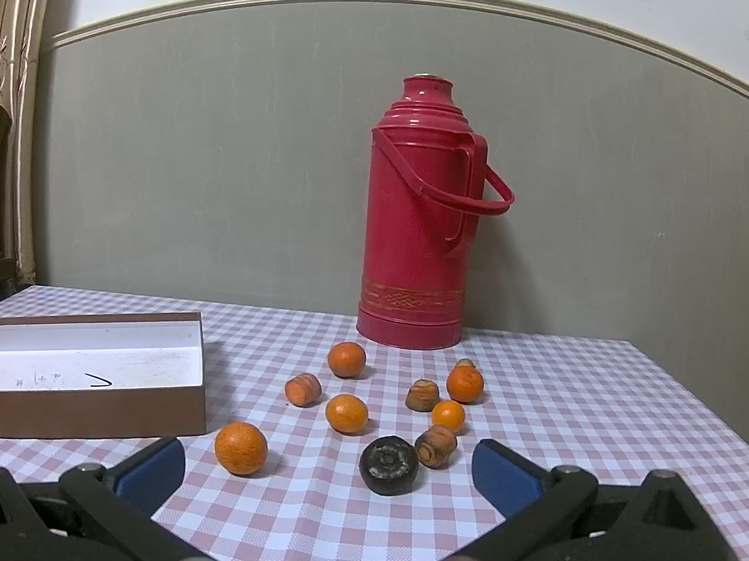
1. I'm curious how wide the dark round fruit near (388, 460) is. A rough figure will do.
4 cm.
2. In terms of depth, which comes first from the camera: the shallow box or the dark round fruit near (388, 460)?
The dark round fruit.
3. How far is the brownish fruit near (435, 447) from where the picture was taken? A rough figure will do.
32 cm.
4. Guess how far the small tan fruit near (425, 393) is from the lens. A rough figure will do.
42 cm.
